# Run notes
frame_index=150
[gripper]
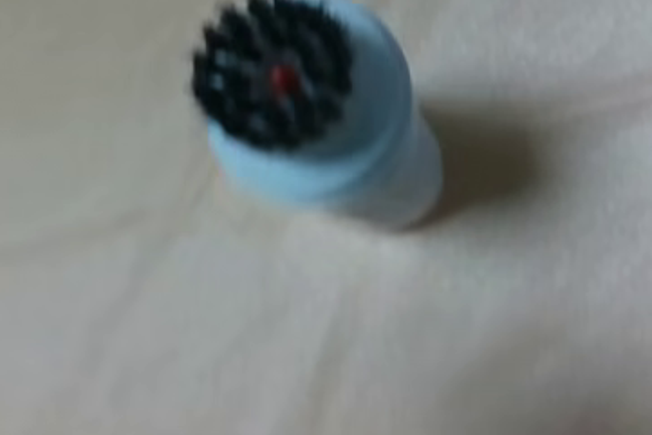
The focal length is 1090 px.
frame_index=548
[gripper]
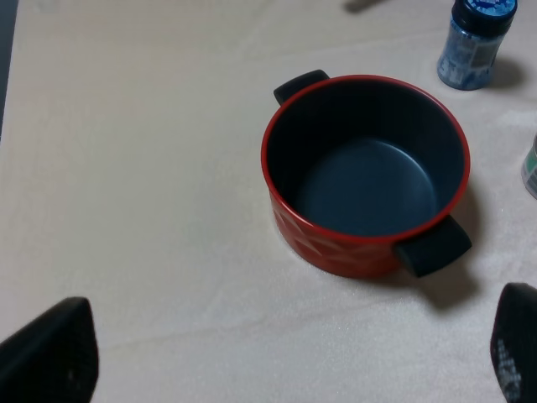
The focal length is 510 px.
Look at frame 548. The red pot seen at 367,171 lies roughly 31.7 cm from the fingertips.
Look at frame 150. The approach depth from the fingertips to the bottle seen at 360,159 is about 7.5 cm.
